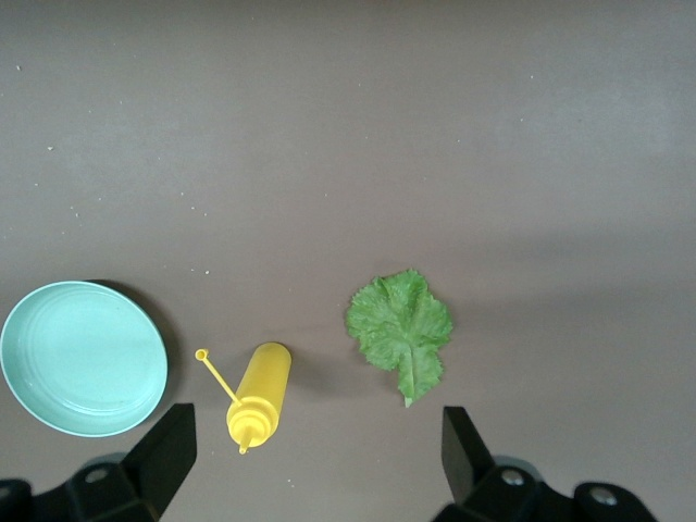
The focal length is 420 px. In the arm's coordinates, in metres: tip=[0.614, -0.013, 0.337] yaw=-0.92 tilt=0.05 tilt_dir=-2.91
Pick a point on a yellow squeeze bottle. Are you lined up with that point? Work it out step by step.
Yellow squeeze bottle: at (257, 401)
Spot straight below the gripper: (344, 268)
Offset right in the image ≈ -0.077 m
Offset up in the image ≈ -0.100 m
Image right, in the arm's axes = (cos(yaw), sin(yaw)) = (cos(-0.92), sin(-0.92)) = (0.606, -0.796)
Image up, in the arm's axes = (-sin(yaw), cos(yaw)) = (0.796, 0.606)
Move = offset right × image right + offset up × image up = -0.077 × (0.606, -0.796) + (-0.100) × (0.796, 0.606) = (-0.126, 0.001) m
New position = tip + move = (0.614, -0.013) + (-0.126, 0.001) = (0.488, -0.012) m
Length of the move = √((-0.126)² + 0.001²) = 0.126 m
Lined up (within 0.02 m)? 0.126 ≥ 0.02, so no
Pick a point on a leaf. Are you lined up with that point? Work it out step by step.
Leaf: at (399, 325)
Spot straight below the gripper: (344, 268)
Offset right in the image ≈ 0.065 m
Offset up in the image ≈ -0.068 m
Image right, in the arm's axes = (cos(yaw), sin(yaw)) = (cos(-0.92), sin(-0.92)) = (0.606, -0.796)
Image up, in the arm's axes = (-sin(yaw), cos(yaw)) = (0.796, 0.606)
Move = offset right × image right + offset up × image up = 0.065 × (0.606, -0.796) + (-0.068) × (0.796, 0.606) = (-0.015, -0.093) m
New position = tip + move = (0.614, -0.013) + (-0.015, -0.093) = (0.599, -0.106) m
Length of the move = √((-0.015)² + (-0.093)²) = 0.094 m
Lined up (within 0.02 m)? 0.094 ≥ 0.02, so no
